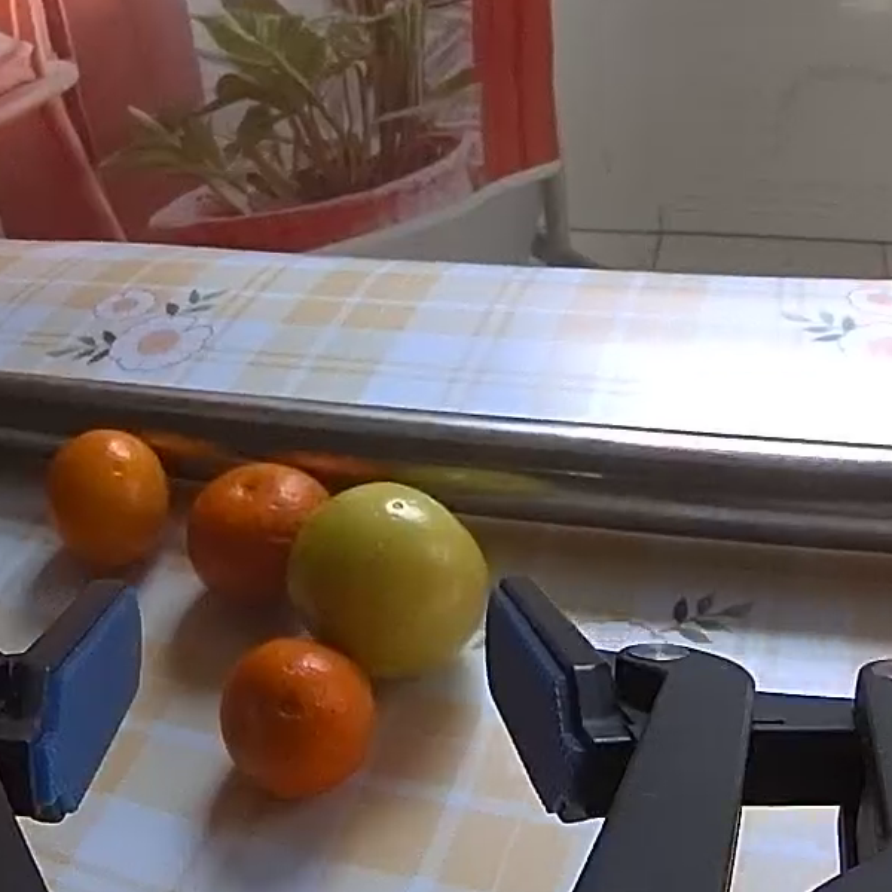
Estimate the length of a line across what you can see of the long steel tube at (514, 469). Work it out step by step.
True size ≈ 2.6 cm
Opposite edges: (511, 517), (519, 419)
Size in the image = √((519 − 511)² + (517 − 419)²) = 98 px
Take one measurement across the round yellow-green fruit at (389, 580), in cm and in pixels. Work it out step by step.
True size ≈ 4.6 cm
Opposite edges: (319, 510), (458, 649)
Size in the image = √((458 − 319)² + (649 − 510)²) = 197 px
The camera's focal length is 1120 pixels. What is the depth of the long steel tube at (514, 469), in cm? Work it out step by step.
Depth = focal length × true size / size in the image = 1120 × 2.6 / 98 = 29.7 cm
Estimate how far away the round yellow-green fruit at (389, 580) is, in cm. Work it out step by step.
Depth = focal length × true size / size in the image = 1120 × 4.6 / 197 = 26.2 cm
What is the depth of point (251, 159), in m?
1.063
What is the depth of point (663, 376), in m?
0.355
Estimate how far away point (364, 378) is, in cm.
38.5
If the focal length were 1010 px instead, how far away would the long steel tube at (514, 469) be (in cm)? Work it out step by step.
Depth = focal length × true size / size in the image = 1010 × 2.6 / 98 = 26.8 cm
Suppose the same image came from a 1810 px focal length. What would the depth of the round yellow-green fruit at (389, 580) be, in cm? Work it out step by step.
Depth = focal length × true size / size in the image = 1810 × 4.6 / 197 = 42.3 cm
